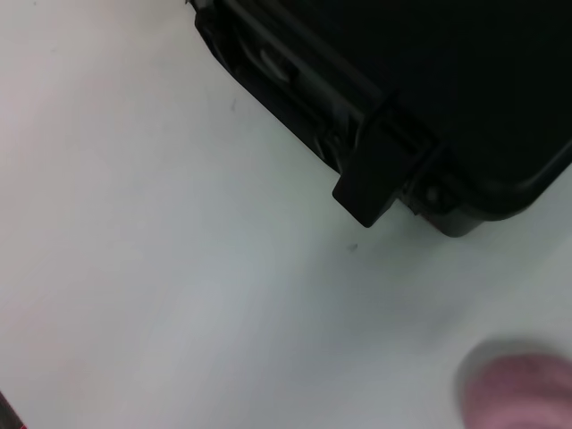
Tell which is farther away: the spot at [367, 124] or the peach @ [523, 393].
peach @ [523, 393]

Find the depth of the spot at [380, 340]. Use cm.
31.0

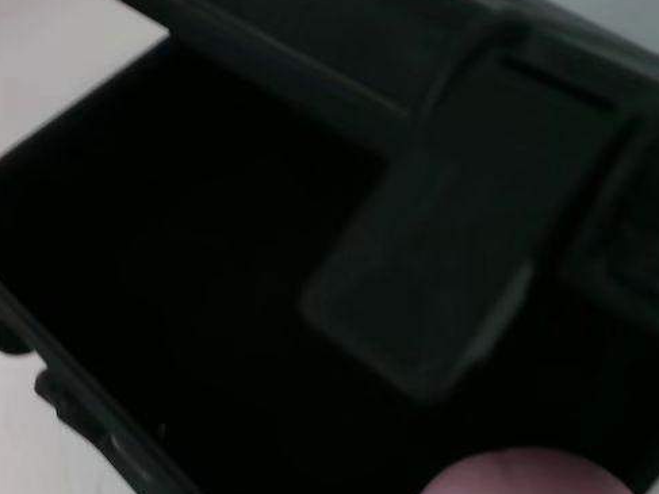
Tell which is farther away: the spot at [383, 245] or the box @ [186, 297].
box @ [186, 297]

Find the depth of the spot at [332, 305]. Use cm.
12.1

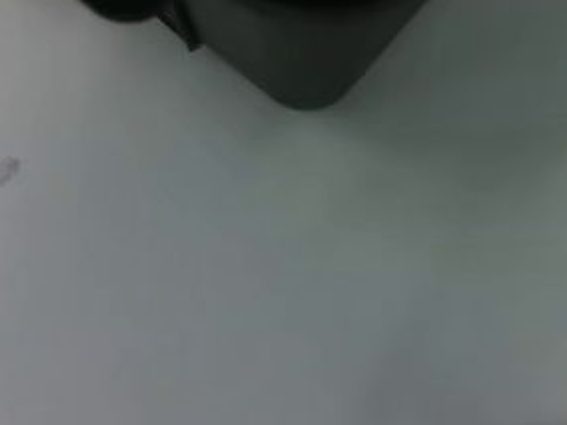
Find the depth of the spot at [508, 222]. Use cm.
21.9

